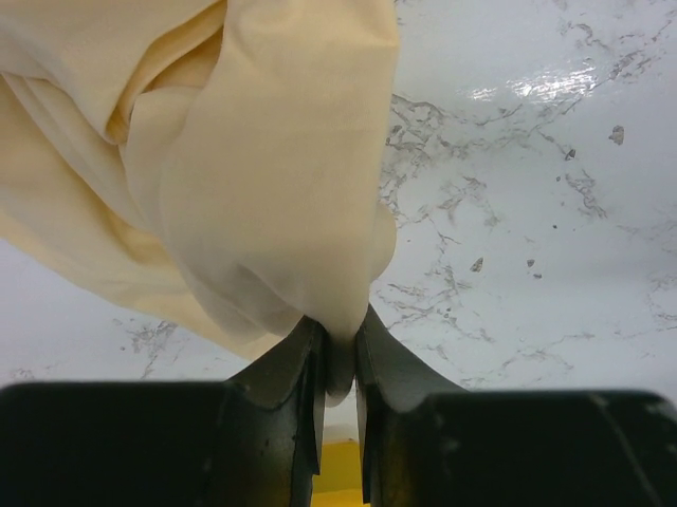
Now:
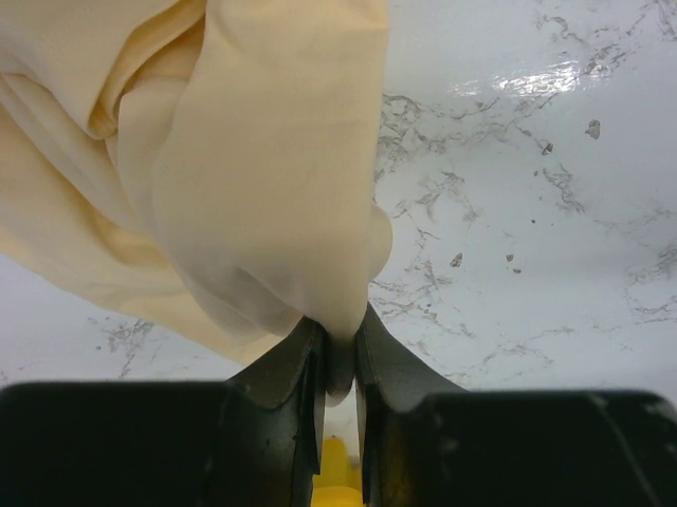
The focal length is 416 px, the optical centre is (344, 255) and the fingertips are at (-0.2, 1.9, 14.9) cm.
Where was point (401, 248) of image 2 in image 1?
[421, 253]
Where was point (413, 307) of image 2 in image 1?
[432, 312]
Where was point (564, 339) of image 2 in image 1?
[584, 345]
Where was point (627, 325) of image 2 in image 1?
[650, 332]
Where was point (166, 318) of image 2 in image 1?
[180, 317]
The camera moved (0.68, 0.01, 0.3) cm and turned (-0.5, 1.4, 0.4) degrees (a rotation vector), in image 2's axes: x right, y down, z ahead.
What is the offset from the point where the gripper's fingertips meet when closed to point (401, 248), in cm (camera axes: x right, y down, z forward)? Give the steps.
Same point in image 1: (421, 253)
Lens distortion: small
Without the rotation = (421, 253) rotated by (0.5, -1.4, -0.4) degrees = (411, 249)
Shift in x = 411 − 401 = 10 px
Pixels from centre = 411 − 344 = 67 px
Depth = (focal length × move right − pixels from centre × move ahead) ÷ shift = (416 × 0.68 − 67 × 0.3) ÷ 10 = (282.88 − 20.1) ÷ 10 = 262.78 ÷ 10 = 26.3 cm
Right of the camera = (x − centre x) × depth ÷ focal length = (401 − 344) × 26.3 ÷ 416 = 3.6 cm
Down from the camera = (y − centre y) × depth ÷ focal length = (248 − 255) × 26.3 ÷ 416 = -0.4 cm
From the fingertips = (right, down, depth) − fingertips = (3.6, -0.4, 26.3) − (-0.2, 1.9, 14.9) = (3.8, -2.3, 11.4) cm
Between the fingers? no
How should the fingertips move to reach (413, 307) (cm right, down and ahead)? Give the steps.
Same point in image 1: (432, 312)
Lens distortion: small
Without the rotation = (432, 312) rotated by (0.5, -1.4, -0.4) degrees = (422, 307)
Shift in x = 422 − 413 = 9 px, too small to triangulate
Estimated depth ≈ 28.4 cm
Right of the camera = (x − centre x) × depth ÷ focal length = (413 − 344) × 28.4 ÷ 416 = 4.7 cm
Down from the camera = (y − centre y) × depth ÷ focal length = (307 − 255) × 28.4 ÷ 416 = 3.5 cm
From the fingertips = (right, down, depth) − fingertips = (4.7, 3.5, 28.4) − (-0.2, 1.9, 14.9) = (4.9, 1.6, 13.5) cm
Between the fingers? no
